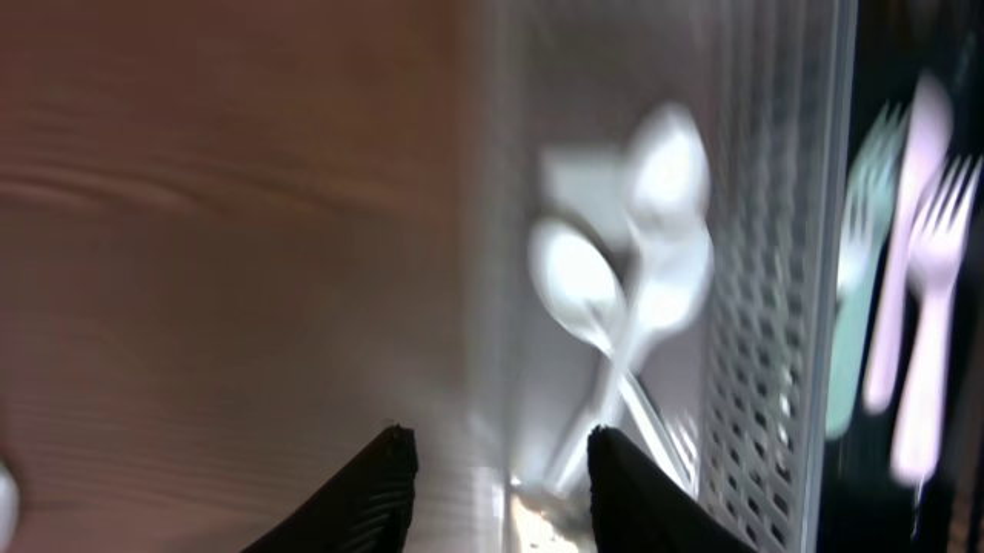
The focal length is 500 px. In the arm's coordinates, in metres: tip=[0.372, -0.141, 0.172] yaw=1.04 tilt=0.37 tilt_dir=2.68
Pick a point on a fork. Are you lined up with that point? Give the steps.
Fork: pixel (938, 243)
Going straight down, the gripper lands at: (502, 308)
Offset right in the picture ≈ 0.220 m
Offset up in the picture ≈ 0.040 m
Picture right, in the arm's axes = (cos(yaw), sin(yaw)) = (cos(1.04), sin(1.04)) = (0.506, 0.862)
Picture up, in the arm's axes = (-sin(yaw), cos(yaw)) = (-0.862, 0.506)
Move = offset right × picture right + offset up × picture up = 0.220 × (0.506, 0.862) + 0.040 × (-0.862, 0.506) = (0.077, 0.210) m
Goal = tip + move = (0.372, -0.141) + (0.077, 0.210) = (0.449, 0.069) m
Length of the move = √(0.077² + 0.210²) = 0.224 m
Lined up (within 0.02 m)? 0.224 ≥ 0.02, so no
